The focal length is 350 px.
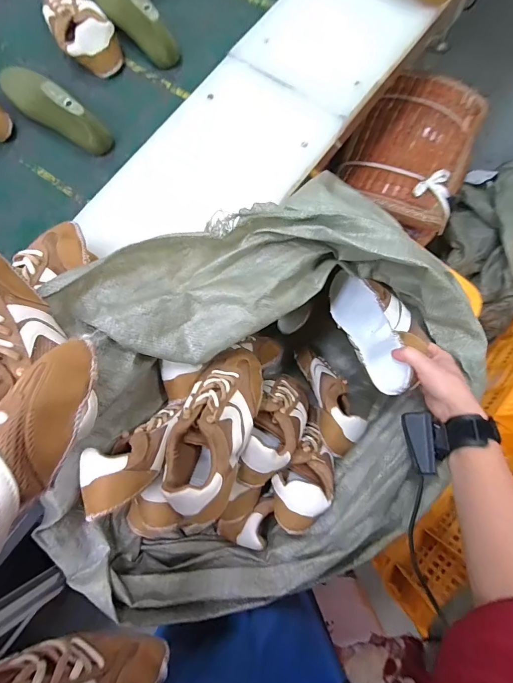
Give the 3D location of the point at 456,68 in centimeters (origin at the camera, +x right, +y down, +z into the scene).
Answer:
(110.8, -150.3, 193.8)

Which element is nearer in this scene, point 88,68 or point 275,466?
point 275,466

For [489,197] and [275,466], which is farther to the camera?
[489,197]

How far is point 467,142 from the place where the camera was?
739 mm

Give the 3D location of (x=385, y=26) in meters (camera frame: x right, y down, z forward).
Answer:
(0.223, -0.542, 0.612)

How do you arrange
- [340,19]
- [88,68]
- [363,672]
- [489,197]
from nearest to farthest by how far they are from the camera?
[363,672] → [340,19] → [88,68] → [489,197]

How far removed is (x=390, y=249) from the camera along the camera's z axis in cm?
43.7

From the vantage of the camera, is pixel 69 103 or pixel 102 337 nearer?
pixel 102 337

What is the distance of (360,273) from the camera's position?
555 mm

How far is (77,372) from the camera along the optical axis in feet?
0.767

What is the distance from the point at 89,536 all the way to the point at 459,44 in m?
2.681

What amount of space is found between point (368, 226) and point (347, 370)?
1.142 ft

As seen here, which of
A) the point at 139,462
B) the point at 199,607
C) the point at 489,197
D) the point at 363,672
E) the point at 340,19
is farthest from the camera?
the point at 489,197

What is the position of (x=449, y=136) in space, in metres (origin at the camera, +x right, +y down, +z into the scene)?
(0.404, -0.426, 0.731)

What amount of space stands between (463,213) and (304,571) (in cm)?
121.9

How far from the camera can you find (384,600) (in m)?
0.906

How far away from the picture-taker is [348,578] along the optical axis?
989mm

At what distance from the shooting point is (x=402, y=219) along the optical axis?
2.311 ft

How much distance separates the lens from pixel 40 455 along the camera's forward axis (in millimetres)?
209

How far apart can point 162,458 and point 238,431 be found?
0.097 m

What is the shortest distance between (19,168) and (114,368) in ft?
1.519

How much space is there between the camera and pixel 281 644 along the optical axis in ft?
1.323

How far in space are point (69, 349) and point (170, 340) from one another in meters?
0.221
